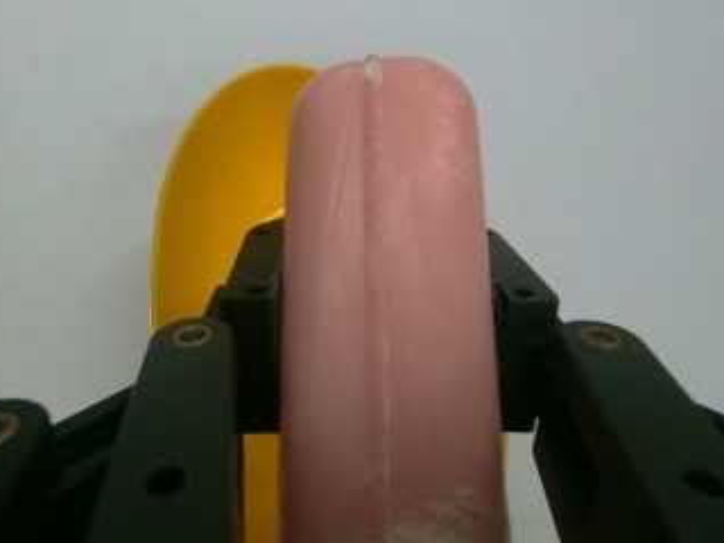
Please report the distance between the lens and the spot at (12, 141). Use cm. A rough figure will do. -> The spot at (12, 141) sits about 17 centimeters away.
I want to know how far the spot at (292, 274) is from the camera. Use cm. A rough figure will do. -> The depth is 8 centimeters.
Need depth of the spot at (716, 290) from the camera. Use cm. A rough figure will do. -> 18 centimeters, roughly.
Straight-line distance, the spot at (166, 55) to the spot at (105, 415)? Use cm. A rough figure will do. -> Just about 16 centimeters.
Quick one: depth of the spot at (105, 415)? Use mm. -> The spot at (105, 415) sits about 69 millimeters away.
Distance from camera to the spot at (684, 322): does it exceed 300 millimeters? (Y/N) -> N
